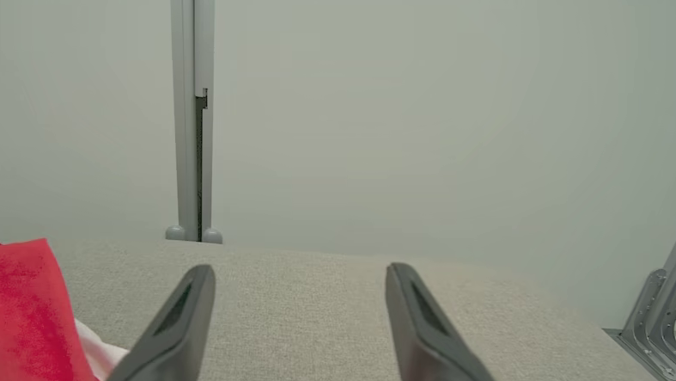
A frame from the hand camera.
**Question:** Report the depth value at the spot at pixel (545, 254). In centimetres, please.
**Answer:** 91.1 centimetres

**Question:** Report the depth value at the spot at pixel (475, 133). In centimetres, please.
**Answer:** 81.7 centimetres

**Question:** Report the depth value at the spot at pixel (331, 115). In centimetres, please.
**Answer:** 78.1 centimetres

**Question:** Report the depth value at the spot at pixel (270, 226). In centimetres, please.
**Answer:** 83.7 centimetres

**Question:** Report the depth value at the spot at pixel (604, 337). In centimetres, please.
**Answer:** 43.9 centimetres

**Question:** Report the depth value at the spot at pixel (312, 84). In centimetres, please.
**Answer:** 76.1 centimetres

